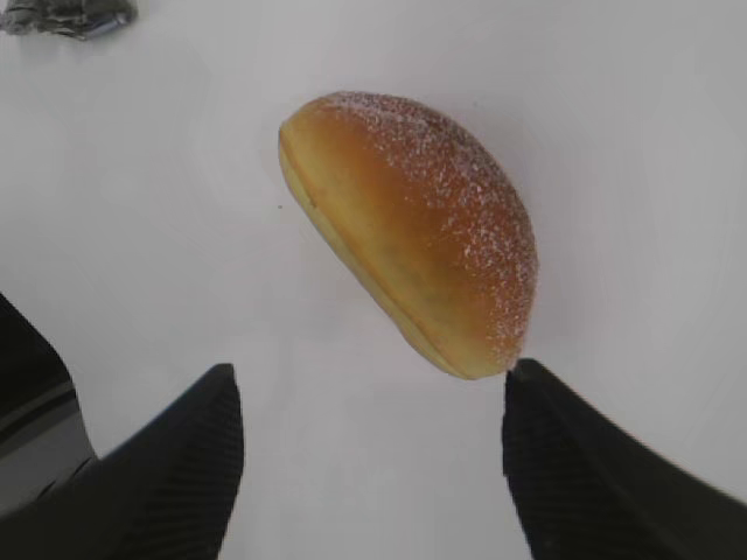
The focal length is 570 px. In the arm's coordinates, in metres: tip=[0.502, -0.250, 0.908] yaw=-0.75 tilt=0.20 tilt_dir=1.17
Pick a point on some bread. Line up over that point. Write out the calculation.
Bread: at (420, 223)
Spot straight below the gripper: (380, 289)
Error right in the picture: about 0.013 m
Error up in the picture: about 0.023 m
Picture right, in the arm's axes = (cos(yaw), sin(yaw)) = (cos(-0.75), sin(-0.75)) = (0.732, -0.682)
Picture up, in the arm's axes = (-sin(yaw), cos(yaw)) = (0.682, 0.732)
Move = error right * picture right + error up * picture up = 0.013 * (0.732, -0.682) + 0.023 * (0.682, 0.732) = (0.025, 0.008) m
New position = tip + move = (0.502, -0.250) + (0.025, 0.008) = (0.527, -0.242) m
Distance to move = sqrt(0.025^2 + 0.008^2) = 0.026 m
Lined up to begin with (within 0.02 m)? 0.026 >= 0.02, so no
